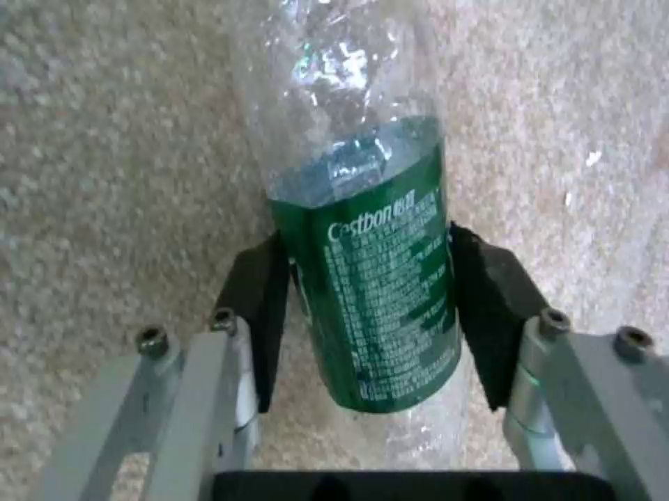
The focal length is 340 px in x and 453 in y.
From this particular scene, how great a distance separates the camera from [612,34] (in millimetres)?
208

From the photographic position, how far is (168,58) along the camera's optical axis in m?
0.107

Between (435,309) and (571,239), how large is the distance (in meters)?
0.168

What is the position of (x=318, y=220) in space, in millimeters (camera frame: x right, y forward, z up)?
(-5, 97, 6)

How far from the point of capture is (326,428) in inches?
6.11

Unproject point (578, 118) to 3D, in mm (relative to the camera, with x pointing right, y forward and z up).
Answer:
(146, 203, 60)

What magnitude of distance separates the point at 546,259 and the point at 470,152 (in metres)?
0.089

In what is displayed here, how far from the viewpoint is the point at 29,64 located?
92mm

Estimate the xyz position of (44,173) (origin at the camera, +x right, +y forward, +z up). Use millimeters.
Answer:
(-83, 97, 16)

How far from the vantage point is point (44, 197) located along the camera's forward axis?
0.318ft

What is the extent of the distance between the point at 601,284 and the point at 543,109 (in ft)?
0.432

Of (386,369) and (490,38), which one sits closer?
(386,369)

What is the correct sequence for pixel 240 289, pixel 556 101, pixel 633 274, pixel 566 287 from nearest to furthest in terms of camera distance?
pixel 240 289
pixel 556 101
pixel 566 287
pixel 633 274

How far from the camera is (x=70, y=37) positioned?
96mm

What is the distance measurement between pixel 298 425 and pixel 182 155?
9.6 centimetres

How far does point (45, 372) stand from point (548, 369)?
5.54 inches

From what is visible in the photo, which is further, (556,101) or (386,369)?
(556,101)

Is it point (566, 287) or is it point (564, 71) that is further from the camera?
point (566, 287)

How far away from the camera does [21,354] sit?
0.327 feet

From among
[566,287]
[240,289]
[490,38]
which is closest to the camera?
[240,289]

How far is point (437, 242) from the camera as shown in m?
0.106

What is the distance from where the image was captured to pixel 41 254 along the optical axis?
99mm

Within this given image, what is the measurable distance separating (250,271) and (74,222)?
0.176 ft
